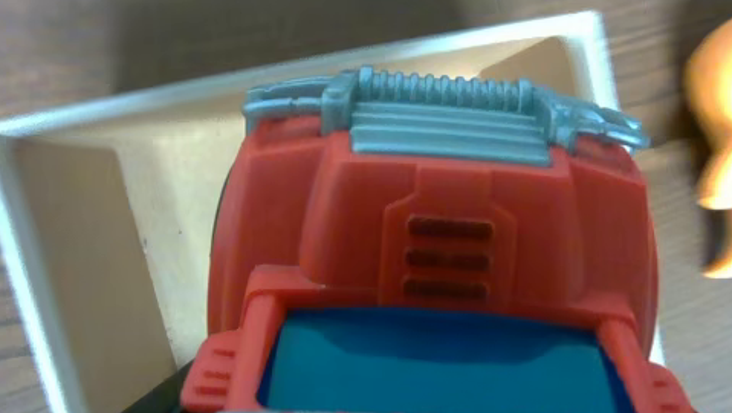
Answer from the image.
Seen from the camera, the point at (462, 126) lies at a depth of 3 in.
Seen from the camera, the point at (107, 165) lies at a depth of 9 in.
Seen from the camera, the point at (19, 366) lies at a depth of 9 in.
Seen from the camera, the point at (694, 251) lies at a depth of 11 in.
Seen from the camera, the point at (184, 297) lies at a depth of 10 in.
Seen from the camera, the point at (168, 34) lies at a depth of 9 in.
